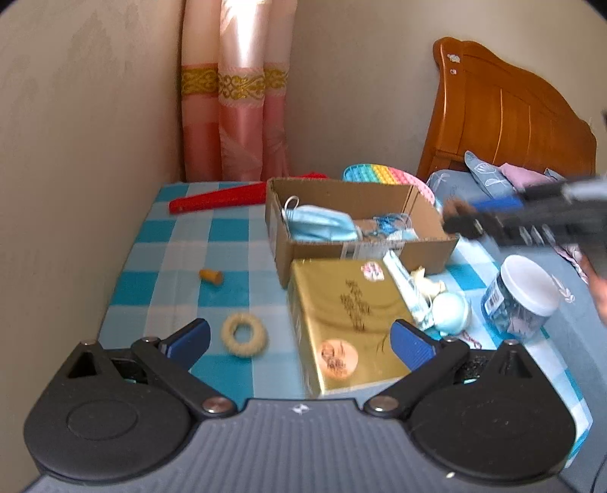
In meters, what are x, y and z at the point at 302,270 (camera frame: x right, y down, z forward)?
(0.001, 0.015, 0.247)

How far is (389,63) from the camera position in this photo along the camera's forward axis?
0.919 meters

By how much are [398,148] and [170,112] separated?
3.341 feet

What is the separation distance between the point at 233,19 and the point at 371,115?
844 mm

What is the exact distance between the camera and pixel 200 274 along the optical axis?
300 millimetres

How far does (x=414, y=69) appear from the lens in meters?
0.937

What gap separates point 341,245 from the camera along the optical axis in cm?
27.5

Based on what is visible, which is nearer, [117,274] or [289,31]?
[117,274]

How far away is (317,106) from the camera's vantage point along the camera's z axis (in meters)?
1.020

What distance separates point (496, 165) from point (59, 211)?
1479 millimetres

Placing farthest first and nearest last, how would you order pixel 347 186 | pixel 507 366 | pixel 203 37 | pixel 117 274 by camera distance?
pixel 203 37, pixel 347 186, pixel 117 274, pixel 507 366

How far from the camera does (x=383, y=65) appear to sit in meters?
0.927

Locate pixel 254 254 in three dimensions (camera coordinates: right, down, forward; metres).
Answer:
(-0.056, 0.002, 0.346)

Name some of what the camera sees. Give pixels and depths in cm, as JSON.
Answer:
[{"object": "cardboard box", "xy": [433, 250], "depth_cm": 31.4}, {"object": "wooden headboard", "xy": [505, 110], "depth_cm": 92.9}, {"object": "white-lidded jar", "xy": [520, 296], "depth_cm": 24.0}, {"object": "blue face mask", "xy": [323, 224], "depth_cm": 29.4}, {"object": "gold pack", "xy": [342, 322], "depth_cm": 20.4}, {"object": "blue-and-white checked table", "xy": [171, 266], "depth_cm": 31.4}]

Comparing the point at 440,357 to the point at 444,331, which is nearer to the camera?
the point at 440,357

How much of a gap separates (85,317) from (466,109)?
130.9cm

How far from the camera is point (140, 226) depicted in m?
0.363

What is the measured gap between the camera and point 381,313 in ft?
0.703
